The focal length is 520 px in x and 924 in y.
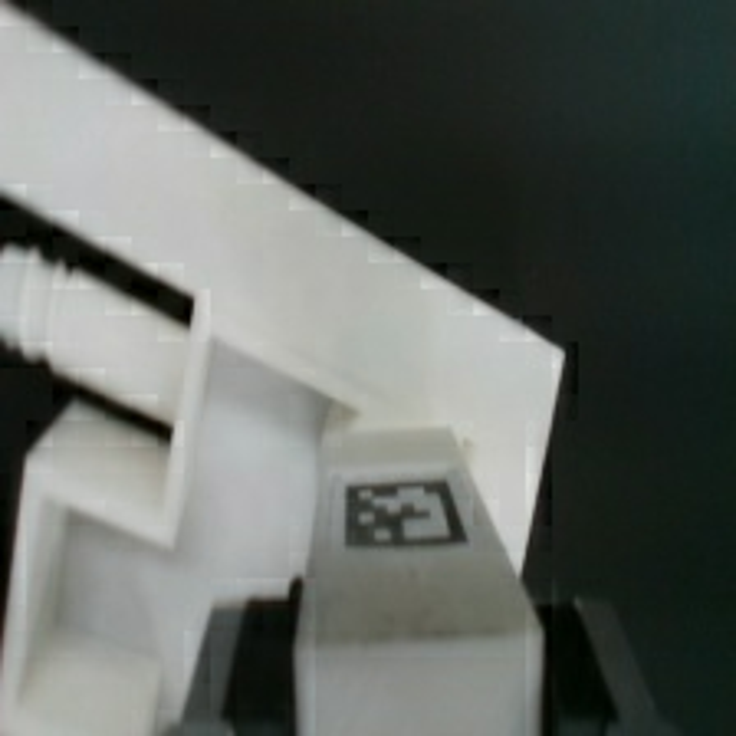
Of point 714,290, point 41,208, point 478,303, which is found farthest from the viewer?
point 714,290

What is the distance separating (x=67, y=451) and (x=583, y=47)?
162 millimetres

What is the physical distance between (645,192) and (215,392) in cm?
14.0

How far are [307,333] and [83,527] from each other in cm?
7.9

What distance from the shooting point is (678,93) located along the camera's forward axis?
0.17 m

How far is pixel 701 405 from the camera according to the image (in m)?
0.18

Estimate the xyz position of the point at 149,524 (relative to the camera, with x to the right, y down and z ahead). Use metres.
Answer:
(-0.056, 0.023, 0.131)

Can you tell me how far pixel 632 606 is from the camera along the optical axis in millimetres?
186

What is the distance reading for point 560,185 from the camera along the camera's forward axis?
16.4 cm

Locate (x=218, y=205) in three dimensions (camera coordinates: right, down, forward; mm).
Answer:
(-35, -20, 119)

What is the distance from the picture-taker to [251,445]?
0.15m

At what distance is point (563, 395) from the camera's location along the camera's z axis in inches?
6.78

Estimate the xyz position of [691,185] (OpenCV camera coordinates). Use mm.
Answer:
(105, -33, 172)

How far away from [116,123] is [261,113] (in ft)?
0.14

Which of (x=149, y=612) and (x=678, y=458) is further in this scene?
(x=678, y=458)

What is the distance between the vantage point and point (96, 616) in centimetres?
15.4

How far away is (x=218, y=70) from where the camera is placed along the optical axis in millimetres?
143

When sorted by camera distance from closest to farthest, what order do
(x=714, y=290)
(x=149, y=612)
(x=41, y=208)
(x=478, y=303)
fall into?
(x=41, y=208) < (x=478, y=303) < (x=149, y=612) < (x=714, y=290)

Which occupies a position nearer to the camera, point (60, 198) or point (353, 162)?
point (60, 198)

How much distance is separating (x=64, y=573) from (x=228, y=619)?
10.1 cm

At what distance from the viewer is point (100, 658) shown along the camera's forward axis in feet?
0.51

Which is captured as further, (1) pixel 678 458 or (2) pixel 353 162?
(1) pixel 678 458

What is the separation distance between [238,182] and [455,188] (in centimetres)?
6.9
